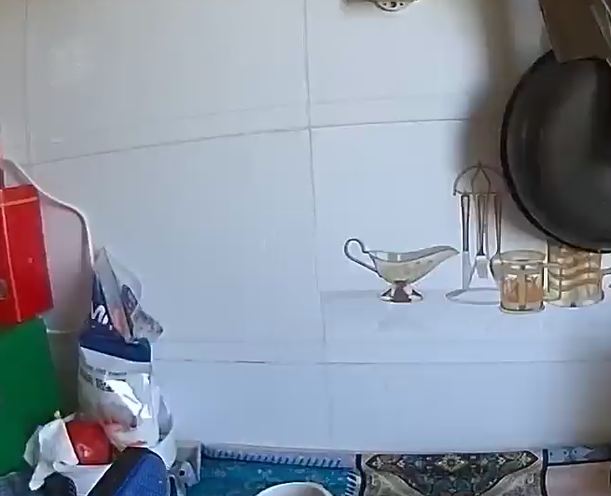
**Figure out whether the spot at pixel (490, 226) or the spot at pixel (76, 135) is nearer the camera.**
the spot at pixel (490, 226)

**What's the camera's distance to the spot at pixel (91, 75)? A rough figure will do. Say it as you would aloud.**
seventy-five centimetres

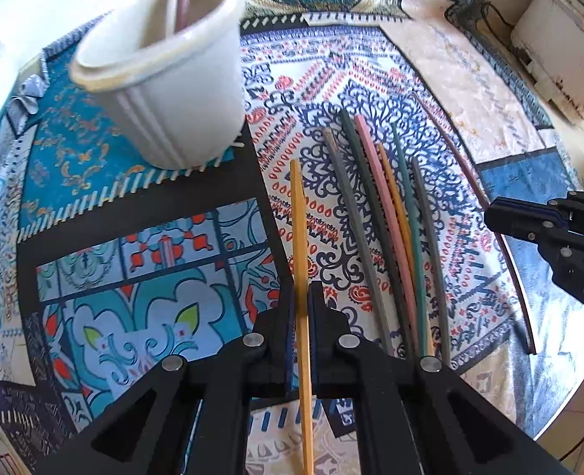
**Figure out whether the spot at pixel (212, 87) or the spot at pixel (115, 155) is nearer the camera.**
the spot at pixel (212, 87)

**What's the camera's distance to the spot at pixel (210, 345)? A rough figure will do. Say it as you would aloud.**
thirteen centimetres

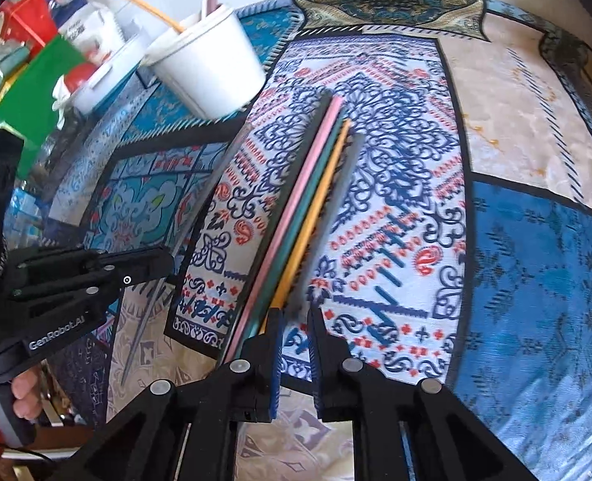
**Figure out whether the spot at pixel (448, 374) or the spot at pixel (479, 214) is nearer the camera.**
the spot at pixel (448, 374)

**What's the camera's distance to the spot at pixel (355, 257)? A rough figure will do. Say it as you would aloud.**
thirteen centimetres

